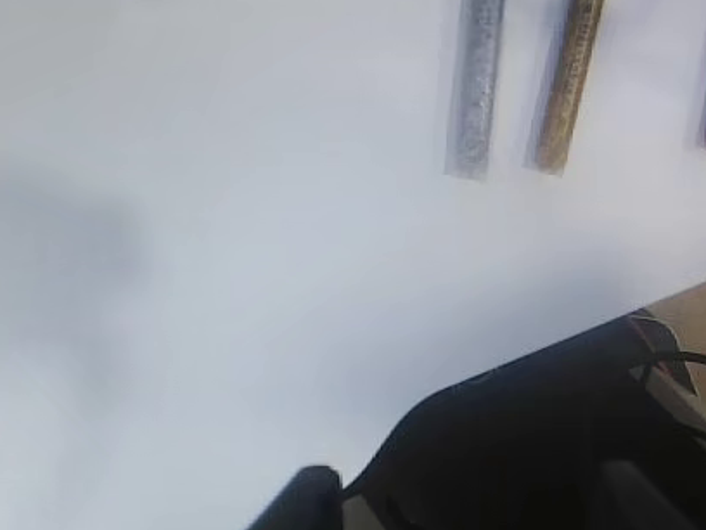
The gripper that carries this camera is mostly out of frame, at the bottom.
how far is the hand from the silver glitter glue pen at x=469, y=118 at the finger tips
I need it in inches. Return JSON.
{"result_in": 10.2}
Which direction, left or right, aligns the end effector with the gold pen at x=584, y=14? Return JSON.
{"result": "right"}
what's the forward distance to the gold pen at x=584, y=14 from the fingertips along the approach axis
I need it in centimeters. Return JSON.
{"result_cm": 27.9}
